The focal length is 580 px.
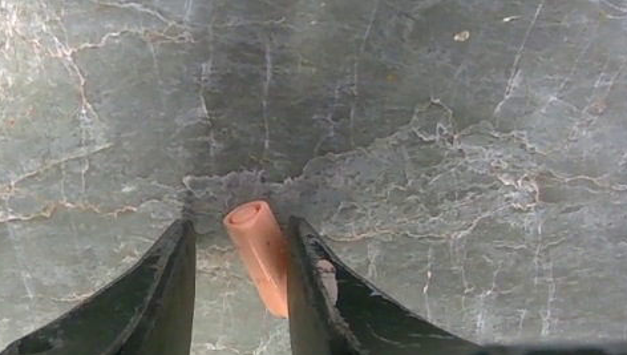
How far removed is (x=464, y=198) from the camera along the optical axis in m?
0.162

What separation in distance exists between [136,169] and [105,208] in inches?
0.52

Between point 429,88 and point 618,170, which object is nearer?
point 429,88

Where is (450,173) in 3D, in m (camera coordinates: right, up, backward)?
(0.036, 0.001, -0.158)

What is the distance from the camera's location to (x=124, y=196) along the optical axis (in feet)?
0.465

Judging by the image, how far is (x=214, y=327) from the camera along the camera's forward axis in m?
0.162

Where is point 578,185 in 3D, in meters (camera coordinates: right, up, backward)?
(0.072, -0.002, -0.168)

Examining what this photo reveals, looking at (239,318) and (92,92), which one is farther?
(239,318)

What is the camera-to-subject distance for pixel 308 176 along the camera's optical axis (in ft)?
0.493

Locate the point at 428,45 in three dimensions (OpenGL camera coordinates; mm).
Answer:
(28, 32, -144)

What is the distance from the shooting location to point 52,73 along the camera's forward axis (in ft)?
0.417

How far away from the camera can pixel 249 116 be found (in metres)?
0.141

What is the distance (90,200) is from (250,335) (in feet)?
0.198

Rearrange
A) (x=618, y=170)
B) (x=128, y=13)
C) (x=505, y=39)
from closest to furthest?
1. (x=128, y=13)
2. (x=505, y=39)
3. (x=618, y=170)

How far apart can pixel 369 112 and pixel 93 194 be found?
0.073 m

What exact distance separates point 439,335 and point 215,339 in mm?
98

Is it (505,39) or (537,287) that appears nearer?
(505,39)

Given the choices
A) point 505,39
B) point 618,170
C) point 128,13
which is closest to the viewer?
point 128,13

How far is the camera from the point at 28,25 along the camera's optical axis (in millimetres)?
122

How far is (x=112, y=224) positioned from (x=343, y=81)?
0.069 m

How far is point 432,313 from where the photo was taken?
175mm

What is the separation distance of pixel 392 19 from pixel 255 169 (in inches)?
1.95

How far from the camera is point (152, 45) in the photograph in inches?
5.11
